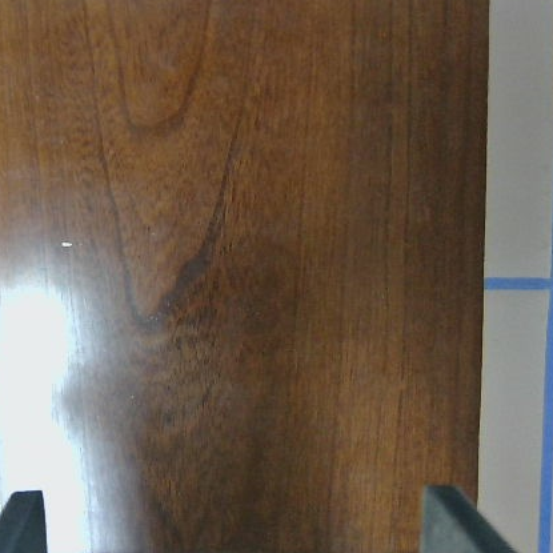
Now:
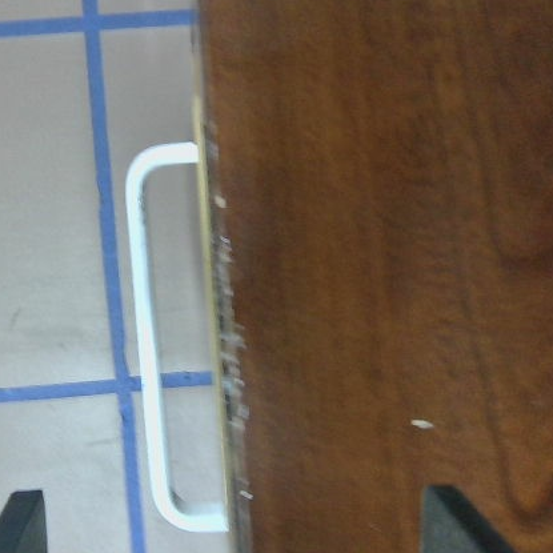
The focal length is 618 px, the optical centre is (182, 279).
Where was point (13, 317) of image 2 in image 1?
out of view
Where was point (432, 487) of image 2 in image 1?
on the gripper
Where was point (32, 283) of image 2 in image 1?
out of view
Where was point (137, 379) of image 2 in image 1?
out of view
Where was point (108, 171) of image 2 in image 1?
out of view
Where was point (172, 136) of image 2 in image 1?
out of view
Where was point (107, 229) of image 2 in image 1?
out of view
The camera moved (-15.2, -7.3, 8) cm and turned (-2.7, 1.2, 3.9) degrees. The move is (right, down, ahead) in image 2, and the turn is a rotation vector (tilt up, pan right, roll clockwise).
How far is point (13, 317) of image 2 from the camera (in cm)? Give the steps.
Same point in image 1: out of view, so can't triangulate
Depth by eye: about 41.5 cm
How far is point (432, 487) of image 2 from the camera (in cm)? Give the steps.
Same point in image 1: it moves with the camera, so can't triangulate
Depth by eye: about 14.0 cm
